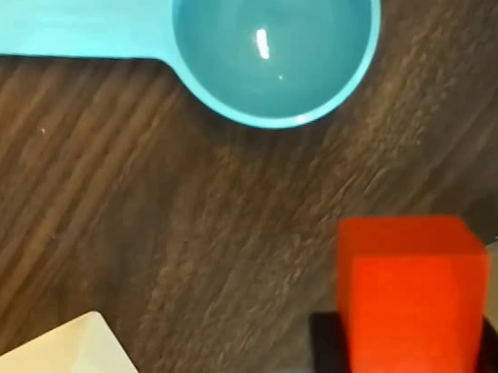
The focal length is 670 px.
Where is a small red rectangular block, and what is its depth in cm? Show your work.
Pixel: (411, 259)
Edges: (349, 349), (477, 353)
Size in the image = sqrt((477 - 349)**2 + (353 - 349)**2) = 128 px
True size ~ 2.8 cm
Distance = focal length * true size / size in the image = 670 * 2.8 / 128 = 14.7 cm
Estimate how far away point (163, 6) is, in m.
0.188
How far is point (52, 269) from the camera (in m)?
0.239
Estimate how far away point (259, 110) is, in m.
0.197
